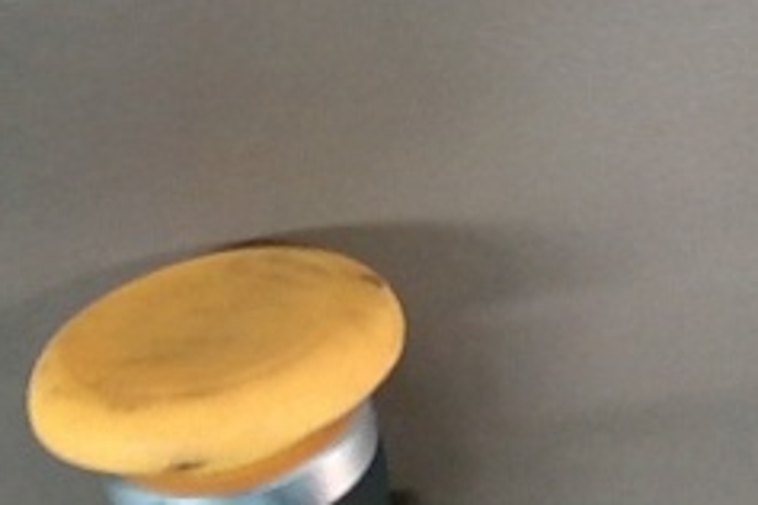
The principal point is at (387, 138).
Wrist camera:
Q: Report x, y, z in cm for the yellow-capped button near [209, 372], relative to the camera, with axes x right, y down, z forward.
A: (-1.8, 2.3, 12.2)
